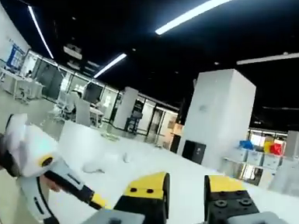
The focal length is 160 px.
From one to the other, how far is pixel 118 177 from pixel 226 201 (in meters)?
0.668

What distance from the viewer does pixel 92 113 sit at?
6018 millimetres

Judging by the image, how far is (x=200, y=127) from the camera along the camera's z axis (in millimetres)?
3244

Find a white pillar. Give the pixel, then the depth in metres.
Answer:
(218,117), 2.929 metres

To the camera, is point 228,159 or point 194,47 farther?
point 194,47

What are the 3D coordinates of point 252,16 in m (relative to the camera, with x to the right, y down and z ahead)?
(1.394, -1.347, 1.668)

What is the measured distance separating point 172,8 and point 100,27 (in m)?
2.164

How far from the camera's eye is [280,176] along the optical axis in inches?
37.36

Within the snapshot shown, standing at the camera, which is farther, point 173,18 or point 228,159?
point 228,159

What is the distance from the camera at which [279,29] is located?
1.585 m

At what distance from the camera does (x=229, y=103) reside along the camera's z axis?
9.484ft

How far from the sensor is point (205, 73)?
142.42 inches

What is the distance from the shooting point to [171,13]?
92.93 inches

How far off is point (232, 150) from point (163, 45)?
262.4cm

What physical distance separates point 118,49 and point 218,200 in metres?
4.835

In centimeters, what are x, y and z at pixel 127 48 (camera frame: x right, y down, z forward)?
(-64.3, -168.5, 418.2)

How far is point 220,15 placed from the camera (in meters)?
1.972

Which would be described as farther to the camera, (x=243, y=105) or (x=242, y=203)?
(x=243, y=105)
